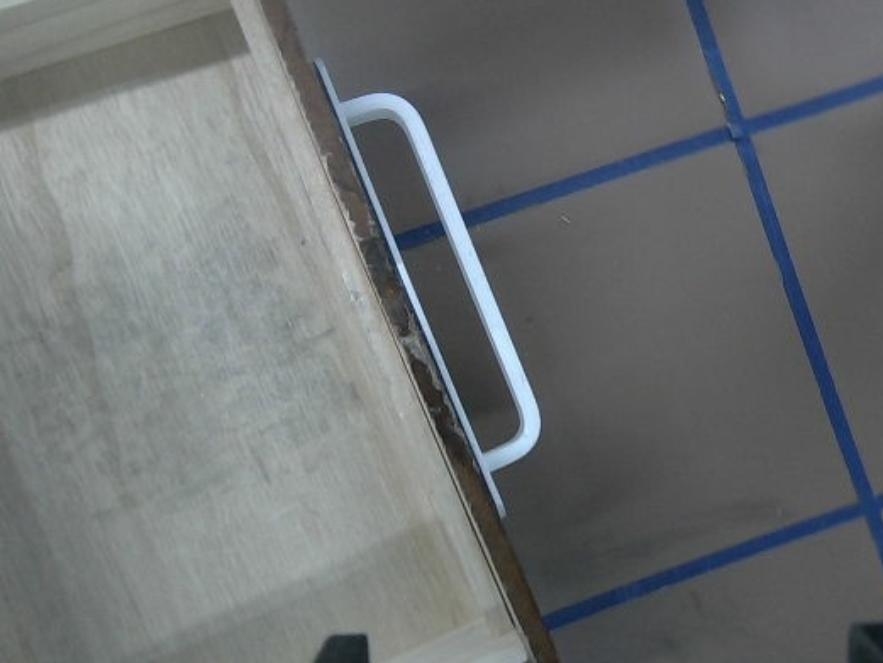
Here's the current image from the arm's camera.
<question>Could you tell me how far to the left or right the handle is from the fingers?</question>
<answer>81 millimetres left</answer>
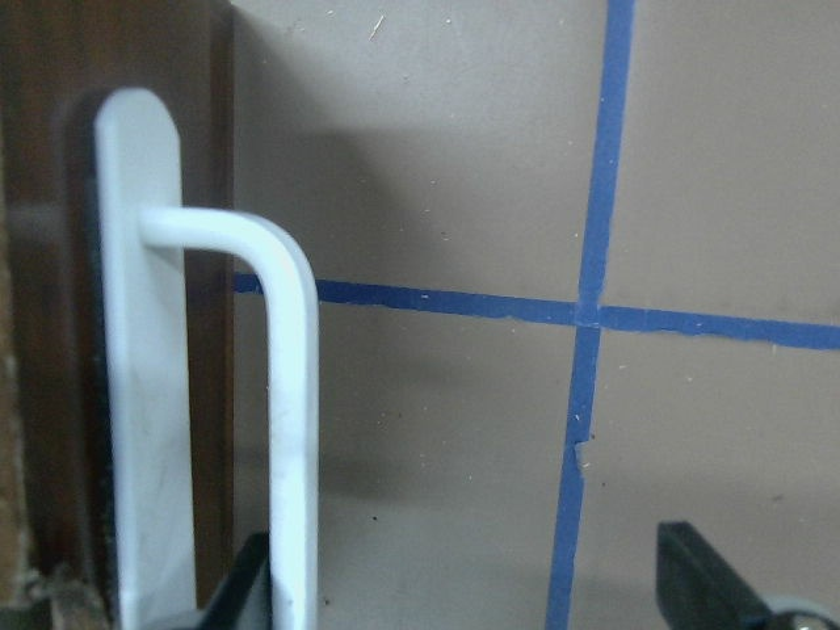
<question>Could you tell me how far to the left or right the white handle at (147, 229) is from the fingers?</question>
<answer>74 millimetres left</answer>
